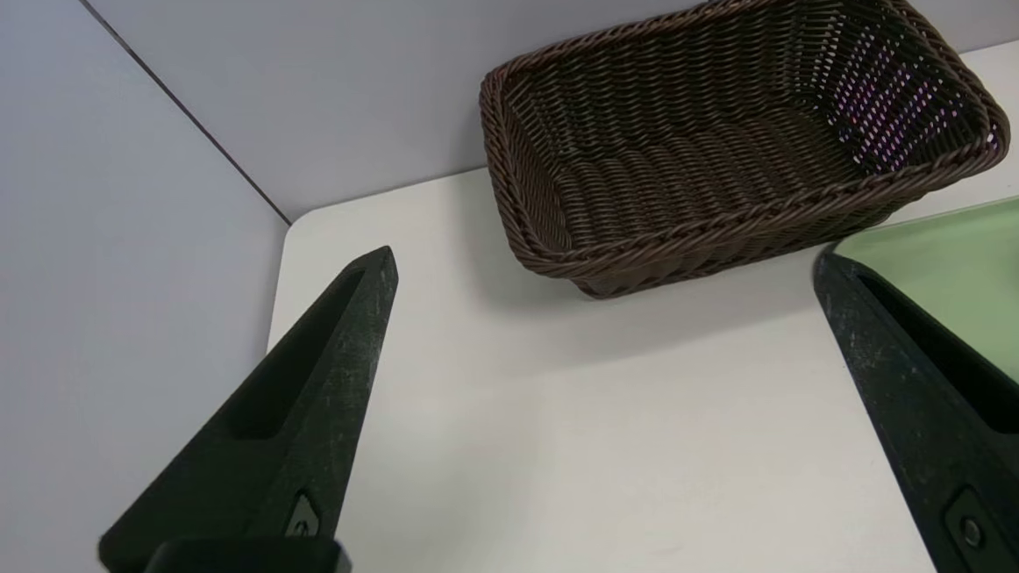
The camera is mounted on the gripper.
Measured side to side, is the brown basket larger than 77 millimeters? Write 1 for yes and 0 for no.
1

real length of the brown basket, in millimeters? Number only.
302

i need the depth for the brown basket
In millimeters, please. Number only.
474

